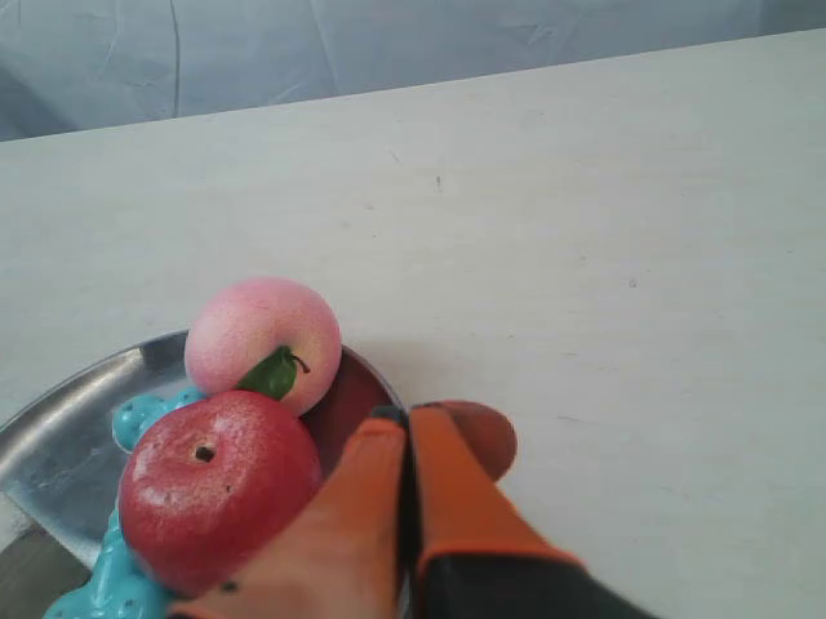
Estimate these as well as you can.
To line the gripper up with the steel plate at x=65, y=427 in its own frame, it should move 193 mm to the left and 132 mm down.
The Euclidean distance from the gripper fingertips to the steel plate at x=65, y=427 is 317 mm.
